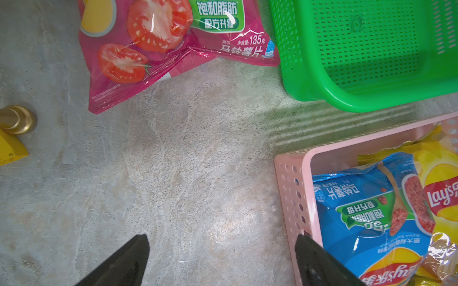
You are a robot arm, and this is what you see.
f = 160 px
Q: Which side of the photo is the magenta bag at <145, 41> on, left or right?
A: left
Q: Pushing the magenta bag at <145, 41> rightward: does that bring it nearer the image centre?
A: yes
Q: Turning the photo upside down by spinning it 180 degrees, on which side would the green basket at <369, 55> appear, right or left?
A: left
